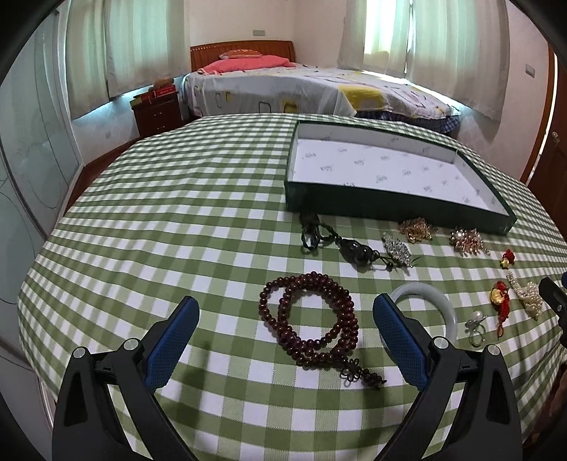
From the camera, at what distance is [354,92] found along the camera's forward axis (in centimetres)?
55.2

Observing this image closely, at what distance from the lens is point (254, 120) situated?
436 mm

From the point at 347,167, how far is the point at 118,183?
36.9 centimetres

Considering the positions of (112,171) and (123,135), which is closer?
(112,171)

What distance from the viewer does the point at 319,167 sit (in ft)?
0.916

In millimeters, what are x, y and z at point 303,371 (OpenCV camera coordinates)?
(10, 83, 116)

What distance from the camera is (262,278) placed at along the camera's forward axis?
0.166m

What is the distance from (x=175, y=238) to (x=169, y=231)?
15 millimetres

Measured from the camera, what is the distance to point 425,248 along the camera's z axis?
0.605ft

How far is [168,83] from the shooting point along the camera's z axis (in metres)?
1.444

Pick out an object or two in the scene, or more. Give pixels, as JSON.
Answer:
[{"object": "dark red bead strand", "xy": [312, 319]}]

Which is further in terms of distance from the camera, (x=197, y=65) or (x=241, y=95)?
(x=197, y=65)

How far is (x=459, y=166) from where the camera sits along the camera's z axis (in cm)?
30.8

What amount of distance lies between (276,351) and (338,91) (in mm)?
671

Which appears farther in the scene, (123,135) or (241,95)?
(123,135)

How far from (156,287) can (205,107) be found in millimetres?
1702

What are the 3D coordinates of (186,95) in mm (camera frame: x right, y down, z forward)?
(-982, -1394, 1641)

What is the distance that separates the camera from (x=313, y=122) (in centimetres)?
33.5
